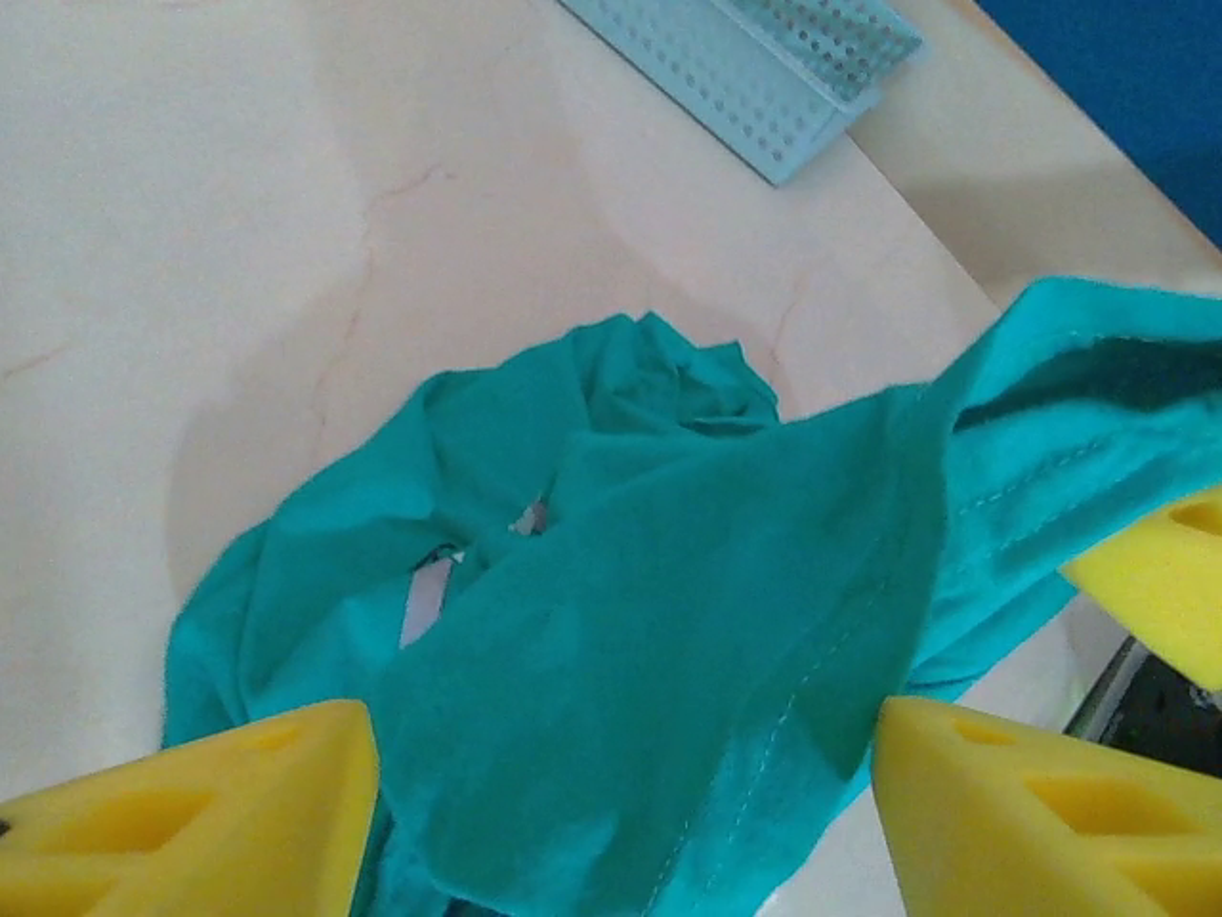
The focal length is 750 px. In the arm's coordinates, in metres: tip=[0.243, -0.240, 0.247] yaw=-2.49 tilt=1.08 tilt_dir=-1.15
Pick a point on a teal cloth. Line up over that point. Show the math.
Teal cloth: at (860, 553)
Spot straight below the gripper: (387, 868)
Offset right in the image: about 0.030 m
Offset up in the image: about 0.025 m
Image right, in the arm's axes = (cos(yaw), sin(yaw)) = (cos(-2.49), sin(-2.49)) = (-0.795, -0.606)
Image up, in the arm's axes = (-sin(yaw), cos(yaw)) = (0.606, -0.795)
Move = offset right * image right + offset up * image up = 0.030 * (-0.795, -0.606) + 0.025 * (0.606, -0.795) = (-0.009, -0.038) m
Goal = tip + move = (0.243, -0.240) + (-0.009, -0.038) = (0.234, -0.278) m
Distance to move = sqrt((-0.009)^2 + (-0.038)^2) = 0.039 m
Lined up before moving (within 0.02 m)? 0.039 >= 0.02, so no
